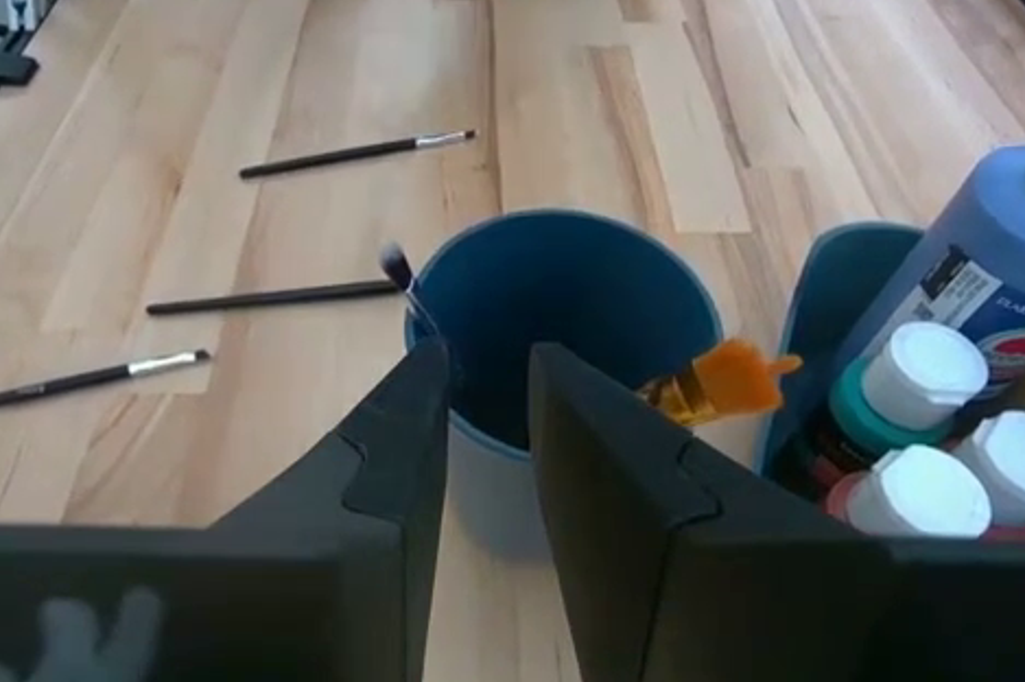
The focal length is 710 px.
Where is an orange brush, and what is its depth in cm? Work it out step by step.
Position in the image: (726, 385)
Opposite edges: (714, 349), (727, 415)
Size in the image = sqrt((727 - 714)^2 + (415 - 349)^2) = 67 px
True size ≈ 1.4 cm
Depth = focal length * true size / size in the image = 710 * 1.4 / 67 = 14.8 cm
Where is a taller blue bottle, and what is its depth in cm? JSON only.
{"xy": [1021, 261], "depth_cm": 19.3}
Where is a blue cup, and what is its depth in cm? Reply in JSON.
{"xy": [560, 276], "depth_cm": 22.8}
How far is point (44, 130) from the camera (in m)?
0.440
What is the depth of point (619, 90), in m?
0.454
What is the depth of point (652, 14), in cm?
51.0
